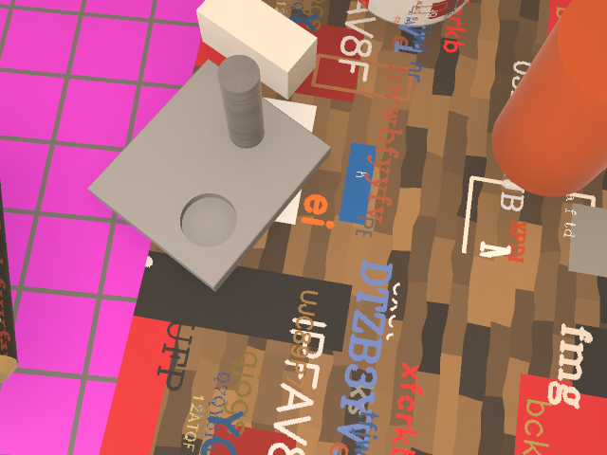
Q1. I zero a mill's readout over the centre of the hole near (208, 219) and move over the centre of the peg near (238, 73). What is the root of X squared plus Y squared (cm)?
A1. 4.5 centimetres

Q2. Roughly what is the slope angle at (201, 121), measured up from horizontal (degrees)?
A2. 0°

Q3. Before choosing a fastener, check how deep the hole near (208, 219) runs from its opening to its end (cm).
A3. 0.5 centimetres

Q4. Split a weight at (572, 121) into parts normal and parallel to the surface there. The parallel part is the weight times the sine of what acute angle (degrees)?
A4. 90°

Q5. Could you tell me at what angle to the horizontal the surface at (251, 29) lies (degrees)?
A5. 0°

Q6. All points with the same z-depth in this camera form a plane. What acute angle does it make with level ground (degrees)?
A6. 17°

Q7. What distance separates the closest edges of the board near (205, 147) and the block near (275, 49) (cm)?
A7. 0.9 centimetres

